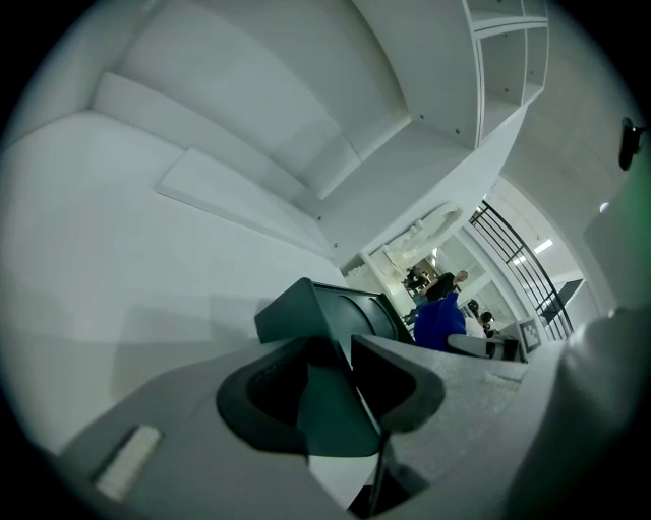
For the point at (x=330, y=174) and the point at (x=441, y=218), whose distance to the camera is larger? the point at (x=441, y=218)
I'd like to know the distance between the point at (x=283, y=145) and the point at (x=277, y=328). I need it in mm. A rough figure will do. 425 mm
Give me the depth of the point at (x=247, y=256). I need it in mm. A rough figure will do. 200 mm
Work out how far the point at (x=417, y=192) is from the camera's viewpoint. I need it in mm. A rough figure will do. 341 mm
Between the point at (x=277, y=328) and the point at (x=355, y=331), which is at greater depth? the point at (x=355, y=331)
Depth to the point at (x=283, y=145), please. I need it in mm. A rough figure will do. 337 mm
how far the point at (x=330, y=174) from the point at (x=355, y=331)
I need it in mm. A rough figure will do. 478 mm
